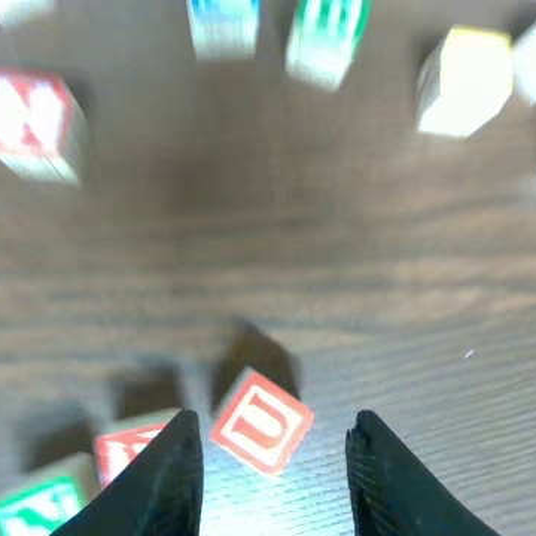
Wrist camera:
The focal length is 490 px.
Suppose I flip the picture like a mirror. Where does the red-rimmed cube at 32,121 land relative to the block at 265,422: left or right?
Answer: right
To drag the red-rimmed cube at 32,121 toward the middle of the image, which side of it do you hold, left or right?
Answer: right
